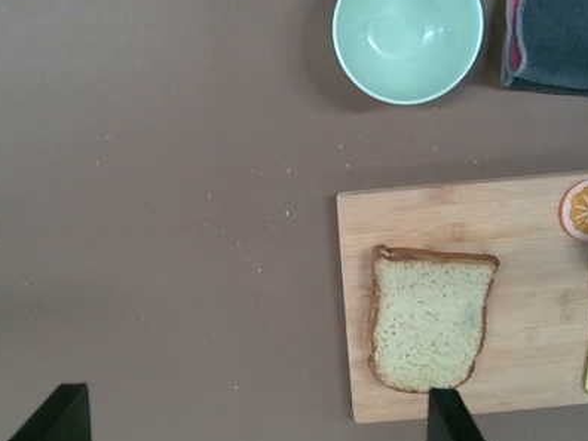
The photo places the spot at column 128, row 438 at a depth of 61.3 cm.
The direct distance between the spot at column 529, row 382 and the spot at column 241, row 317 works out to 29.6 cm.
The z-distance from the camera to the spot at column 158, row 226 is 55.0 cm.
